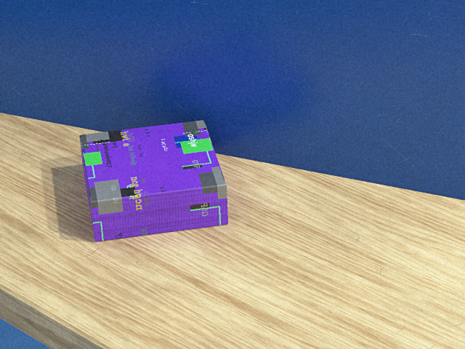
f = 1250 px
- How far does the camera sit from the box at (152, 180)? No need to be exact. Answer in a sentence.
- The box at (152, 180) appears at a camera distance of 83 centimetres.
- How far away does the spot at pixel (383, 134) sit from the point where this was shot? No need to be exact. Answer in a sentence.
- The estimated depth of the spot at pixel (383, 134) from the camera is 85 centimetres.
- How far are the spot at pixel (115, 148) and the box at (152, 180) from each other? No need to be exact. Answer in a sentence.
- The distance separating the spot at pixel (115, 148) and the box at (152, 180) is roughly 5 centimetres.
- Work out how far the spot at pixel (128, 118) is from the camera's viewpoint. No need to be exact. Answer in a sentence.
- The distance between the camera and the spot at pixel (128, 118) comes out to 93 centimetres.
- I'm wondering how far the spot at pixel (128, 118) is from the spot at pixel (145, 225). No need to be exact. Answer in a sentence.
- The straight-line distance between the spot at pixel (145, 225) and the spot at pixel (128, 118) is 13 centimetres.
- How far is it from the spot at pixel (170, 118) over to the spot at pixel (312, 93)? No need to be exact. Answer in a sentence.
- The direct distance between the spot at pixel (170, 118) and the spot at pixel (312, 93) works out to 12 centimetres.
- How far is the spot at pixel (170, 118) from me, looking through this camera? No need to be exact. Answer in a sentence.
- The scene depth at the spot at pixel (170, 118) is 92 centimetres.
- Give an estimate of the distance between the spot at pixel (383, 134) and the spot at pixel (268, 286). No need to be exact. Answer in a sentence.
- The Euclidean distance from the spot at pixel (383, 134) to the spot at pixel (268, 286) measures 15 centimetres.
